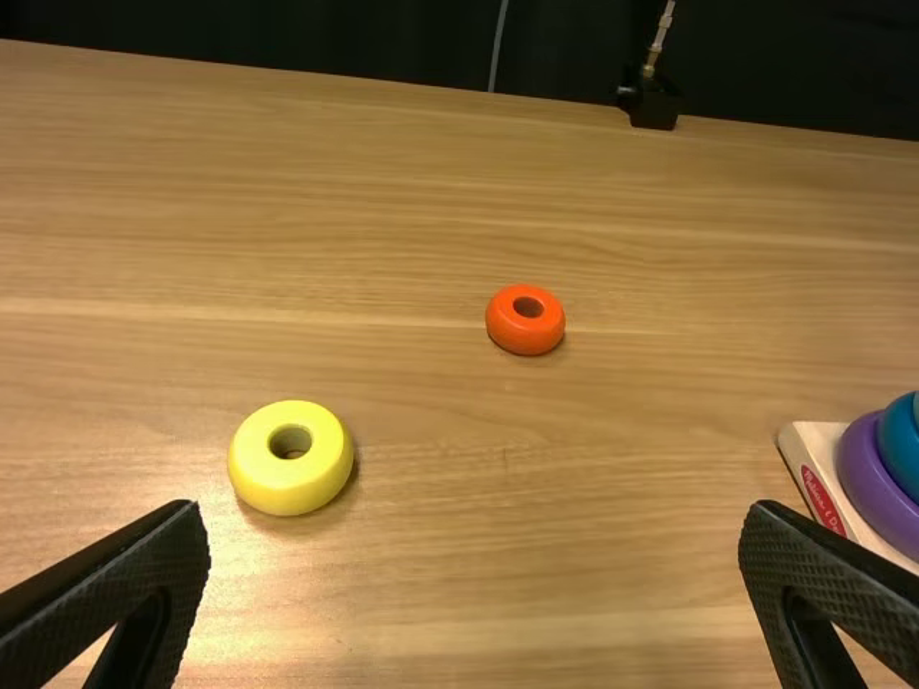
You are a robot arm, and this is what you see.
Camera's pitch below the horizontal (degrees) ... 44
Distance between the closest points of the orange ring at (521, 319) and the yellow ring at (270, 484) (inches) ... 4.0
